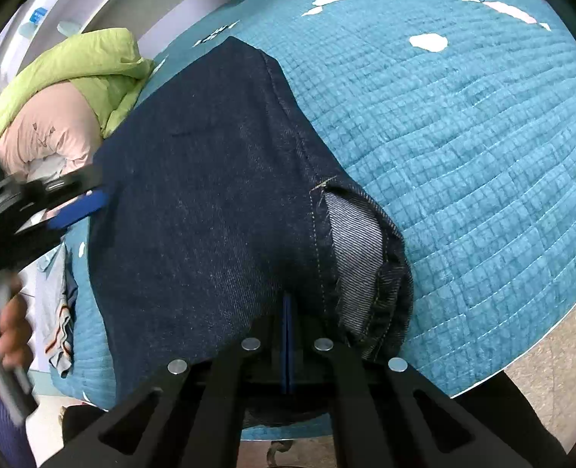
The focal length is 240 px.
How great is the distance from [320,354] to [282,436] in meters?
0.106

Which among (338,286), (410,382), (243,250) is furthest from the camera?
(243,250)

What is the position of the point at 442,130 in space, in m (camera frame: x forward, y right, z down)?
(0.120, 0.102, -0.069)

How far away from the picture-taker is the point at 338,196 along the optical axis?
0.134m

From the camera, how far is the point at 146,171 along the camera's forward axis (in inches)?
8.29

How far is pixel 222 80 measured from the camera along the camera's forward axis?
20.2cm

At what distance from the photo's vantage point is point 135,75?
0.510m

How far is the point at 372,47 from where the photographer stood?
0.154 metres

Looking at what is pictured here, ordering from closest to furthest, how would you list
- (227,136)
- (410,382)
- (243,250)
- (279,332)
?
1. (410,382)
2. (279,332)
3. (243,250)
4. (227,136)

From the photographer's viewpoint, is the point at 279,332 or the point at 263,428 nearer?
the point at 279,332

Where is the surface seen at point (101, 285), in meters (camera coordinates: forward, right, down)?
(0.201, -0.211, 0.056)

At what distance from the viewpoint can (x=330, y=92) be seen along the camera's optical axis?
0.541 feet

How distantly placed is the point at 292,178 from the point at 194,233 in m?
0.085

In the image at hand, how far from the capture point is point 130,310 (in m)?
0.178

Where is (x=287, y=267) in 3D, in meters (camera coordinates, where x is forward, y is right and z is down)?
(0.138, 0.000, 0.020)

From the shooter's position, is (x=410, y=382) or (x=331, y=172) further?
(x=331, y=172)

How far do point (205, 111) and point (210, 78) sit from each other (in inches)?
2.10

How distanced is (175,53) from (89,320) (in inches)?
28.80

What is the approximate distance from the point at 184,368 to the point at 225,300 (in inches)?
3.41

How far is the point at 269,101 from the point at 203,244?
126mm

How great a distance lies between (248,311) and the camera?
0.141m

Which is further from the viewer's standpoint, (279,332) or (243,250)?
(243,250)

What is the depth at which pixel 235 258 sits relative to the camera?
153mm
